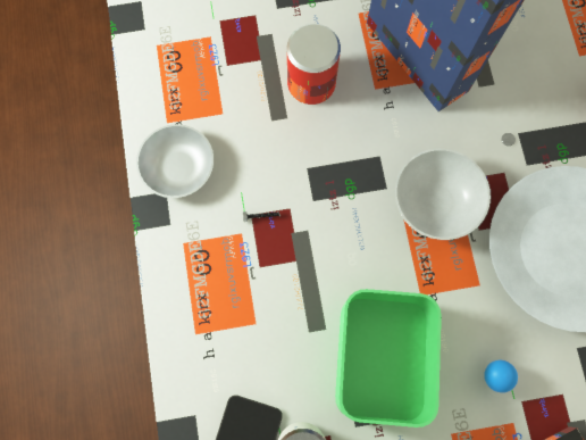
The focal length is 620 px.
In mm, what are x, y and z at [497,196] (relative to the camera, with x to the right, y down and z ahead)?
(300, -34, 914)

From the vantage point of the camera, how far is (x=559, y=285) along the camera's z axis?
0.877 m

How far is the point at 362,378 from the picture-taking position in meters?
0.846

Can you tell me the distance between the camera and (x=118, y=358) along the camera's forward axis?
1581 mm

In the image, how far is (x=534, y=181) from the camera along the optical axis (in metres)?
0.898

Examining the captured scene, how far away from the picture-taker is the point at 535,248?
890 mm

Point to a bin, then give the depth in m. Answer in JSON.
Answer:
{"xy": [388, 358], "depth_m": 0.853}

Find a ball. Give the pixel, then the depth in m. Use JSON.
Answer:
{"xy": [501, 376], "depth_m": 0.809}

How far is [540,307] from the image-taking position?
2.809 feet

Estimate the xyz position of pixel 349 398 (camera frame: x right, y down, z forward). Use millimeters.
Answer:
(76, 242, 840)

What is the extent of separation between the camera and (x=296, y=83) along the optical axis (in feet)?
2.938

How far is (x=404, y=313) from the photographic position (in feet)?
2.849
